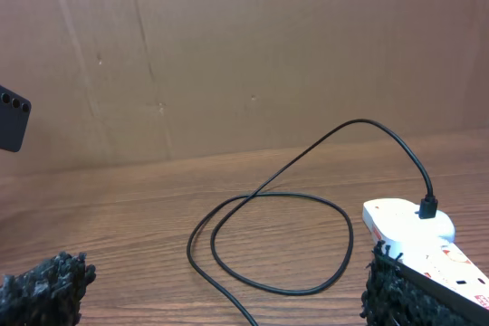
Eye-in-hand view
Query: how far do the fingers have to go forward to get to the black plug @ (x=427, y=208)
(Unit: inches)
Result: 6.6
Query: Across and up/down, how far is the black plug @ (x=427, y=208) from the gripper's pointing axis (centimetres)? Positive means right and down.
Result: [19.0, 8.7]
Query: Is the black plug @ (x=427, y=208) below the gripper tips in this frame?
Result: no
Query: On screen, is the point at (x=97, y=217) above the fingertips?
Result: yes
